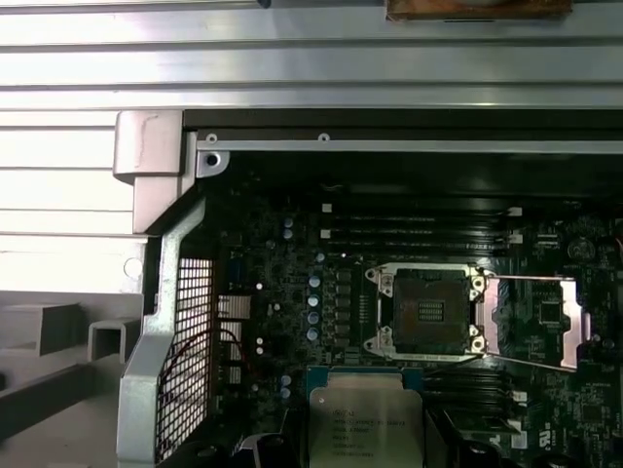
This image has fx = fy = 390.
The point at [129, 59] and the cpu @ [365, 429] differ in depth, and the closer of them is the cpu @ [365, 429].
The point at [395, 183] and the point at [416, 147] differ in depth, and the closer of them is the point at [416, 147].
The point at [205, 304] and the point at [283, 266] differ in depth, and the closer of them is the point at [205, 304].
